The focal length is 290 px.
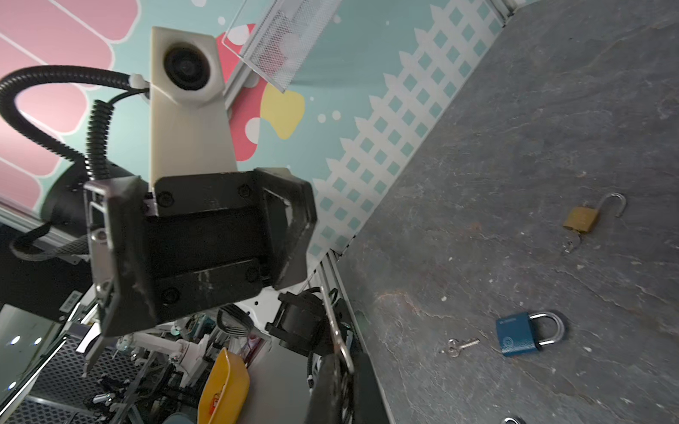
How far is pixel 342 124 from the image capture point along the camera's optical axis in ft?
2.376

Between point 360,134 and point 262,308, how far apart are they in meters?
0.468

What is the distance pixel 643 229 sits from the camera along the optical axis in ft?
0.855

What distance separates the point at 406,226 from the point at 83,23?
0.731 metres

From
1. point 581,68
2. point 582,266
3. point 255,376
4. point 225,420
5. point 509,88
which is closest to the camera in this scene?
point 582,266

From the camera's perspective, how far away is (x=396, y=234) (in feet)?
1.924

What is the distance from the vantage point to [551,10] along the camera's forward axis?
538mm

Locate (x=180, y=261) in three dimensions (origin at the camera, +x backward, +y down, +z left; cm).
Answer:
(-15.3, 2.4, 8.3)

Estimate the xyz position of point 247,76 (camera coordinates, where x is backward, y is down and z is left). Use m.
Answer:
(-0.632, -0.276, 0.200)

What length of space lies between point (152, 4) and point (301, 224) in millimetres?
708

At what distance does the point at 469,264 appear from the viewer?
0.403 meters

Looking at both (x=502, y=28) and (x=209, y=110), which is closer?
(x=209, y=110)

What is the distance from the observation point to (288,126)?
0.700m

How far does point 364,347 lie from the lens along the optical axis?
1.624 ft

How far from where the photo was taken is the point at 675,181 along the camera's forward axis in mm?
258

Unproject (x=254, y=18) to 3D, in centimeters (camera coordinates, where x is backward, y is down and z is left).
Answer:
(-61.6, -38.5, 18.0)

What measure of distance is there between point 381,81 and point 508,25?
0.304m

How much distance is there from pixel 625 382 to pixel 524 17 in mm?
666

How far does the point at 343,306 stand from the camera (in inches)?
23.51

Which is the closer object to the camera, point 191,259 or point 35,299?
point 191,259

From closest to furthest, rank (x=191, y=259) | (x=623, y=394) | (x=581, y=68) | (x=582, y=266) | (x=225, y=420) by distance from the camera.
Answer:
(x=191, y=259)
(x=623, y=394)
(x=582, y=266)
(x=581, y=68)
(x=225, y=420)

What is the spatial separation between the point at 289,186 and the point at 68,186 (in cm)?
17.4

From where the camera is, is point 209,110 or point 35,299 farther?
point 35,299
